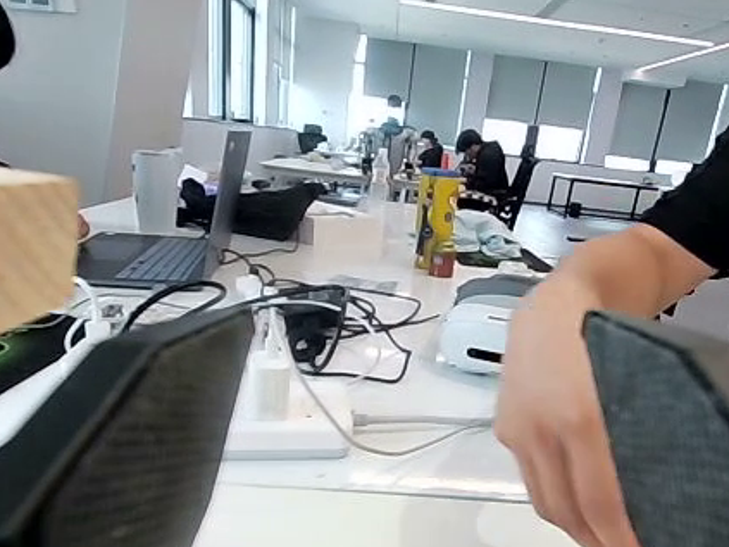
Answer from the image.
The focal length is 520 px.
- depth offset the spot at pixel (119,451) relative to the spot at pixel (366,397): -45.0 cm
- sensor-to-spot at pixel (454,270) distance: 109.7 cm
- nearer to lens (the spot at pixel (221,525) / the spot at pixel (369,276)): the spot at pixel (221,525)
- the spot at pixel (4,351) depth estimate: 55.3 cm
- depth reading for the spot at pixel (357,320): 71.7 cm
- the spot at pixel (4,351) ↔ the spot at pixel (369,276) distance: 57.6 cm
